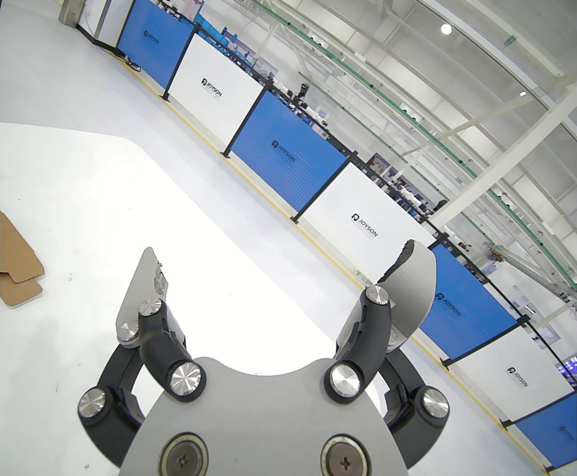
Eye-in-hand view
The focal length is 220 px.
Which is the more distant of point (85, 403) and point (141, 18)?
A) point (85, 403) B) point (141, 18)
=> B)
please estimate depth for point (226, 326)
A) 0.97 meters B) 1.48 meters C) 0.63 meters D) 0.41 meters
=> D)
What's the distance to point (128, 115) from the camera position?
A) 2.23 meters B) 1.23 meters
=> A)
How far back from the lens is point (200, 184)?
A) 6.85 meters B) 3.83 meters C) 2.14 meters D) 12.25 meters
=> C)
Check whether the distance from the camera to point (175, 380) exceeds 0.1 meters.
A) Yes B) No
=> B)
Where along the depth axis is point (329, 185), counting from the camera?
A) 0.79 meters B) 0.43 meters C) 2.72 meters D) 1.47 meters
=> C)
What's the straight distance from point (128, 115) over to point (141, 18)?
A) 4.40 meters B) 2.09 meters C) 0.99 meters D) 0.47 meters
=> B)
